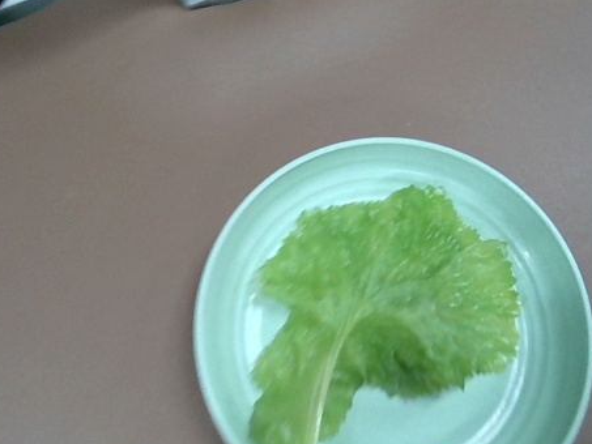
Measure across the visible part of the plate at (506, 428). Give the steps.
Physical size ≈ 19.6 cm
Edge pixels: (208, 407), (576, 268)
Size in pixels = √((576 − 208)² + (407 − 268)²) = 393 px
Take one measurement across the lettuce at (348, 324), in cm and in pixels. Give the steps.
Physical size ≈ 13.2 cm
Edge pixels: (257, 383), (482, 240)
Size in pixels = √((482 − 257)² + (383 − 240)²) = 267 px
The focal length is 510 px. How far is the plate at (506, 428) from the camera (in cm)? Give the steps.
Depth = focal length × physical size / size in pixels = 510 × 19.6 / 393 = 25.4 cm
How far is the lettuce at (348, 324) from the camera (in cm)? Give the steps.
Depth = focal length × physical size / size in pixels = 510 × 13.2 / 267 = 25.2 cm
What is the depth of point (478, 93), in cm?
31.0
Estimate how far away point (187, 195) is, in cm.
27.6
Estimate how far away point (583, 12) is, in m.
0.332
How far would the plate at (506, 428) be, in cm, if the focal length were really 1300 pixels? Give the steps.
Depth = focal length × physical size / size in pixels = 1300 × 19.6 / 393 = 64.8 cm
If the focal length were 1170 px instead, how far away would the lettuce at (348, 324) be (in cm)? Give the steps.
Depth = focal length × physical size / size in pixels = 1170 × 13.2 / 267 = 57.8 cm
